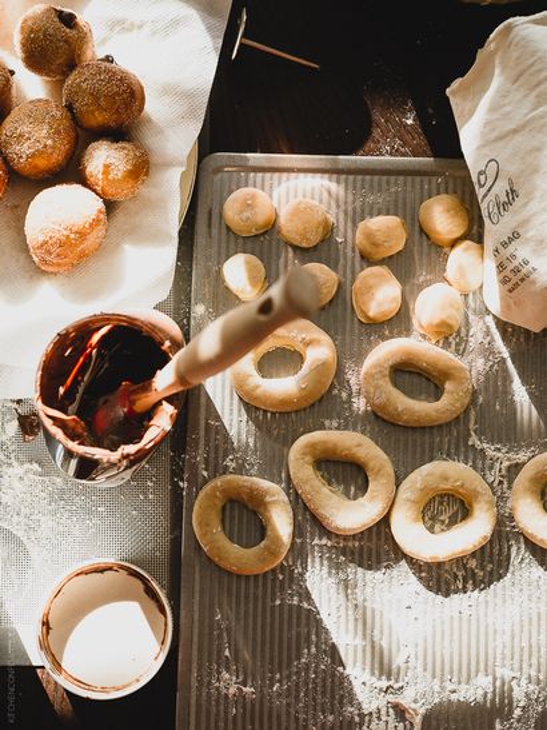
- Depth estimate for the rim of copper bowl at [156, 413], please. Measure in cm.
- It's 87.9 cm away.
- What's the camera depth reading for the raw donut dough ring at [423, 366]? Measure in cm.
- Roughly 97.9 cm from the viewpoint.
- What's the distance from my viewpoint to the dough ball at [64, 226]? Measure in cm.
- 91.3 cm or so.
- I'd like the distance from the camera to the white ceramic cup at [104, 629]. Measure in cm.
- 96.9 cm.
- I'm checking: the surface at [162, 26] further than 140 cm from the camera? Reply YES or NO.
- NO
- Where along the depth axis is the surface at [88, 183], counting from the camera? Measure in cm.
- About 94.4 cm.
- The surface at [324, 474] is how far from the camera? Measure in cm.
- Maybe 98.4 cm.
